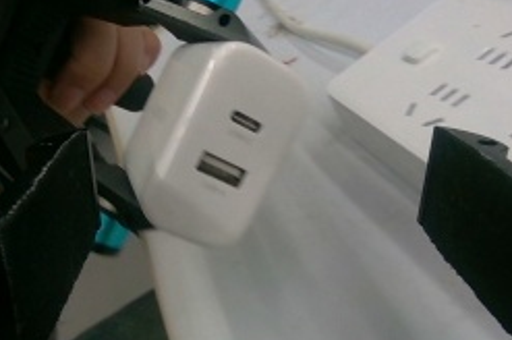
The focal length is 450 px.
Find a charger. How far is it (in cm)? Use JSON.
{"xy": [222, 117], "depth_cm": 10.4}
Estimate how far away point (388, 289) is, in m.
0.18
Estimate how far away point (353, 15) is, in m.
0.33
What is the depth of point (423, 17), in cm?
23.2
